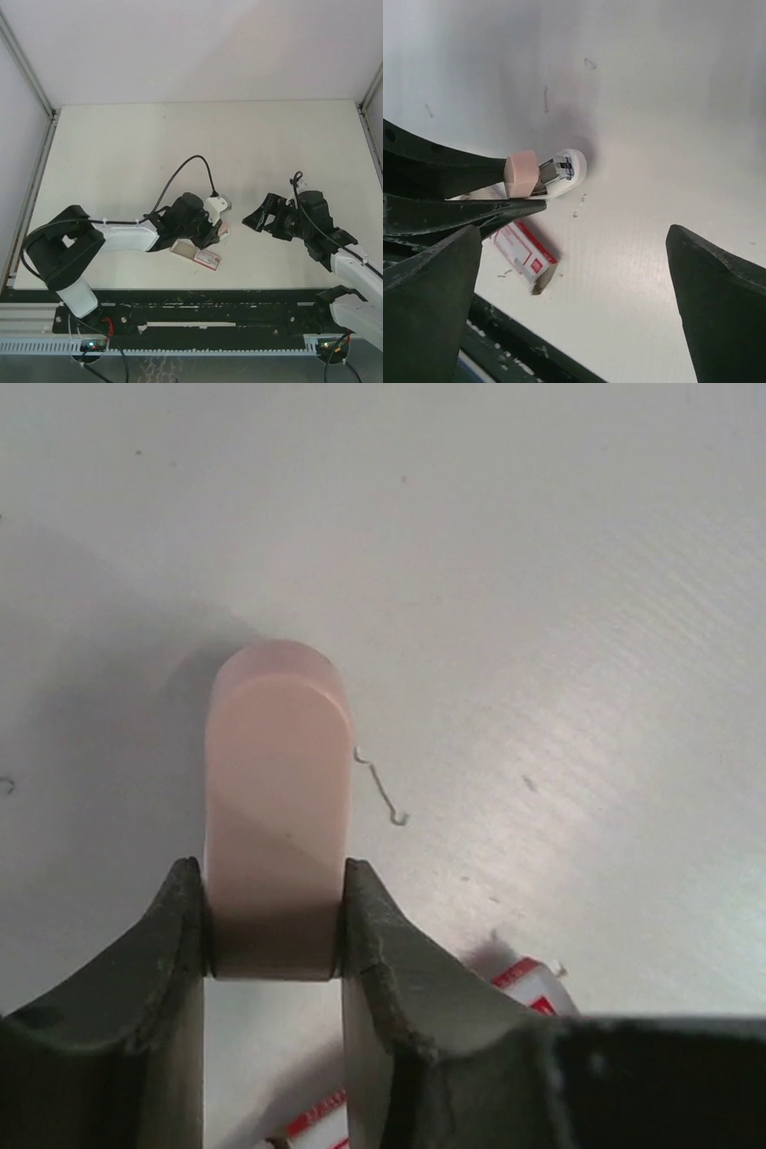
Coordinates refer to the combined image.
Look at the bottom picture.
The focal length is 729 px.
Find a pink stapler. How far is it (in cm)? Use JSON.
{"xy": [280, 788], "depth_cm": 11.4}
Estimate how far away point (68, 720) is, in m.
0.156
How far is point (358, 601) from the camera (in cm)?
16.5
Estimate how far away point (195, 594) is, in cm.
15.9
